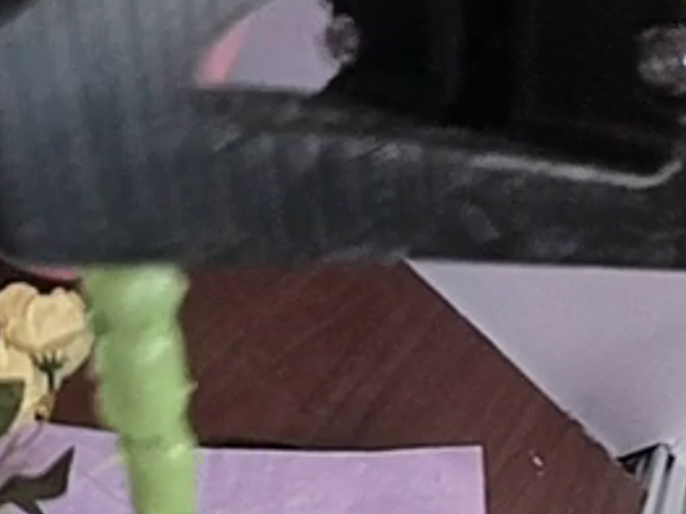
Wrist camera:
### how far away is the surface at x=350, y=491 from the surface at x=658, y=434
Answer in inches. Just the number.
14.7

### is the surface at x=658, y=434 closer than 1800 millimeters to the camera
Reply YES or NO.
YES

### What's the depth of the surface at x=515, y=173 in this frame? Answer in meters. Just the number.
0.068

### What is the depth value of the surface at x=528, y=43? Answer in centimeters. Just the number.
8.5

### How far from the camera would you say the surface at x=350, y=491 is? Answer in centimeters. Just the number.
46.5

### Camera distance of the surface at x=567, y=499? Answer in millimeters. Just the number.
613

